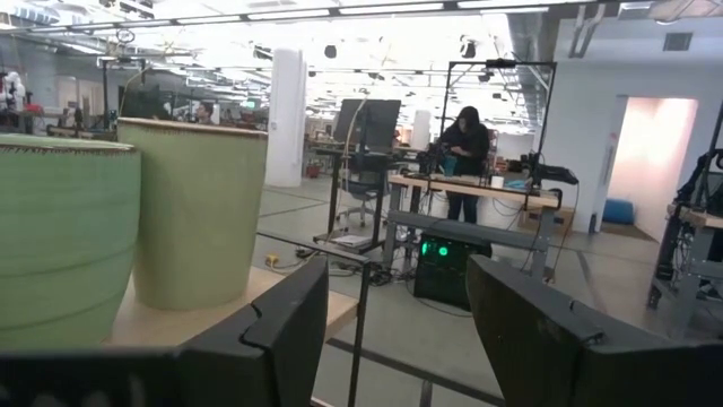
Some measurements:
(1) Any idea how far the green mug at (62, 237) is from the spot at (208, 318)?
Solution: approximately 0.10 m
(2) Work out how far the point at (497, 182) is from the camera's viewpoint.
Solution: approximately 2.75 m
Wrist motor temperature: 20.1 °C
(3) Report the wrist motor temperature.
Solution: The wrist motor temperature is 20.1 °C.
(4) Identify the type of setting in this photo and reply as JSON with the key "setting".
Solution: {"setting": "large indoor workshop or lab"}
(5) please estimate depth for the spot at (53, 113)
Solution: approximately 4.41 m
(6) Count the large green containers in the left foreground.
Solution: Two containers
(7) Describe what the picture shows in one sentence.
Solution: Two green pot-like containers stand on a wooden surface near a dark gripper, while a person in dark clothes stands at a workbench in a large, brightly lit workspace behind them.
